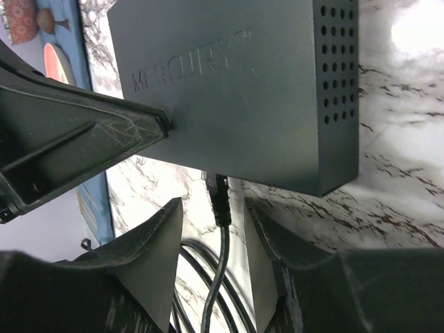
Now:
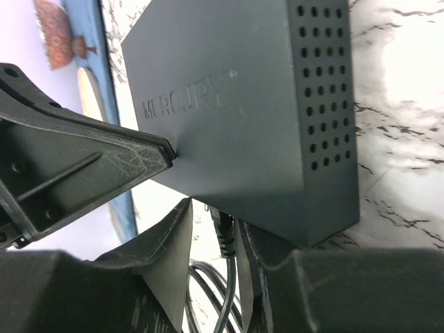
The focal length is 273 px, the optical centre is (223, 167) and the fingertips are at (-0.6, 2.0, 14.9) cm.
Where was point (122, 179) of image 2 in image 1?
[116, 149]
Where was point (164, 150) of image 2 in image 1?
[160, 120]
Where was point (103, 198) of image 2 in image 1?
[96, 168]
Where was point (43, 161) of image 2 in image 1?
[28, 131]
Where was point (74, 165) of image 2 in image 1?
[64, 135]
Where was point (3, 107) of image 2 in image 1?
out of view
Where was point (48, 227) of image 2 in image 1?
[37, 199]
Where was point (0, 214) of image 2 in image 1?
out of view
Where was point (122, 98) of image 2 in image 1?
[98, 76]
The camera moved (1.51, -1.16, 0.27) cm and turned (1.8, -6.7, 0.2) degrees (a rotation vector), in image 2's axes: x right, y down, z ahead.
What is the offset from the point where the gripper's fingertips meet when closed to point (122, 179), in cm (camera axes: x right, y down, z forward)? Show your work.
In image 1: (116, 149)
Lens distortion: small
Corrected for the turn = (116, 149) rotated by (-1.8, 6.7, -0.2) degrees = (151, 158)
Disparity in x = 151 - 122 = 29 px
Pixels from centre = 151 - 223 = -72 px
Depth = (focal length × move right - pixels from centre × move ahead) / disparity = (273 × 1.51 - (-72) × 0.27) / 29 = (412.23 - (-19.44)) / 29 = 431.67 / 29 = 14.9 cm
Right of the camera = (x - centre x) × depth / focal length = (122 - 223) × 14.9 / 273 = -5.5 cm
Down from the camera = (y - centre y) × depth / focal length = (179 - 167) × 14.9 / 273 = 0.7 cm
Offset = (right, down, depth) - fingertips = (-5.5, 0.7, 14.9) - (-0.6, 2.0, 14.9) = (-4.9, -1.3, 0.0) cm
Is that point where the fingertips would close? maybe
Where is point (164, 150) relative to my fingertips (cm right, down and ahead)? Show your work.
In image 1: (160, 120)
Lens distortion: small
Corrected for the turn = (160, 120) rotated by (-1.8, 6.7, -0.2) degrees = (193, 130)
Disparity in x = 193 - 164 = 29 px
Pixels from centre = 193 - 223 = -30 px
Depth = (focal length × move right - pixels from centre × move ahead) / disparity = (273 × 1.51 - (-30) × 0.27) / 29 = (412.23 - (-8.1)) / 29 = 420.33 / 29 = 14.5 cm
Right of the camera = (x - centre x) × depth / focal length = (164 - 223) × 14.5 / 273 = -3.1 cm
Down from the camera = (y - centre y) × depth / focal length = (150 - 167) × 14.5 / 273 = -0.9 cm
Offset = (right, down, depth) - fingertips = (-3.1, -0.9, 14.5) - (-0.6, 2.0, 14.9) = (-2.5, -2.9, -0.4) cm
Is that point where the fingertips would close? no
